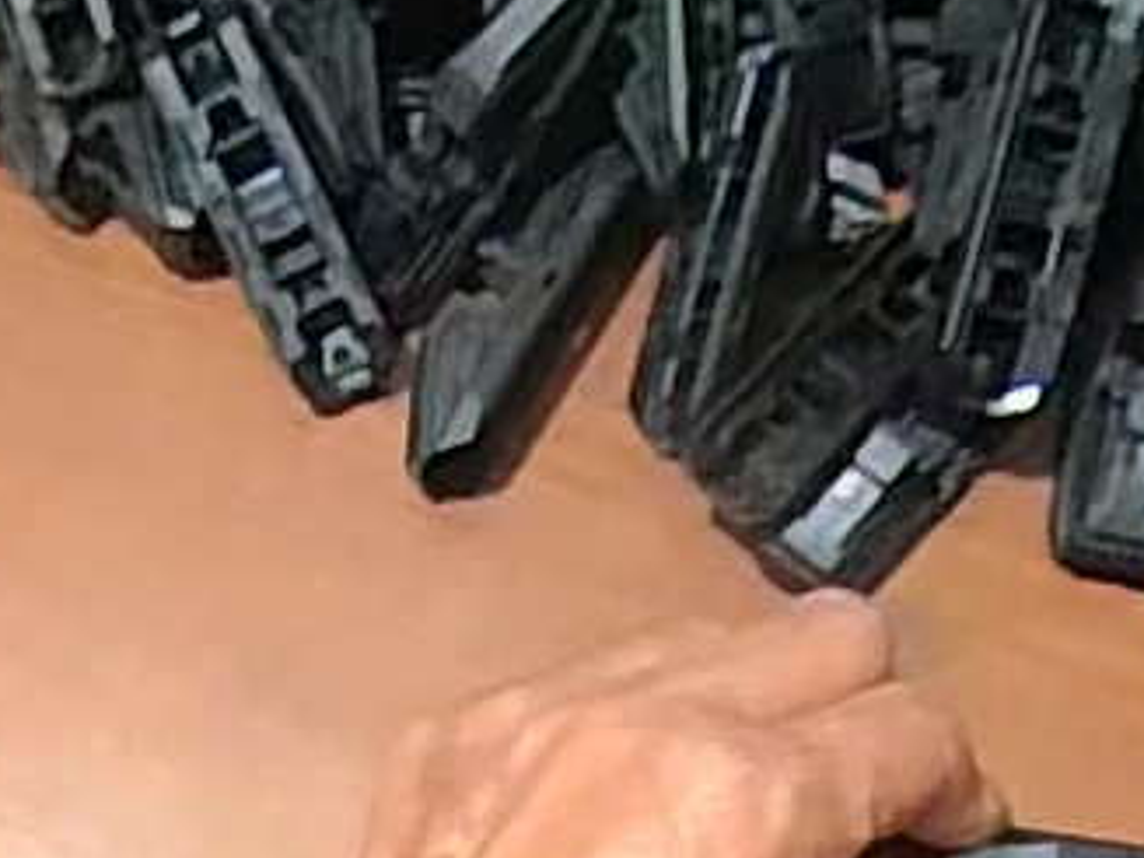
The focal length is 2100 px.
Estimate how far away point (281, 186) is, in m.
0.381
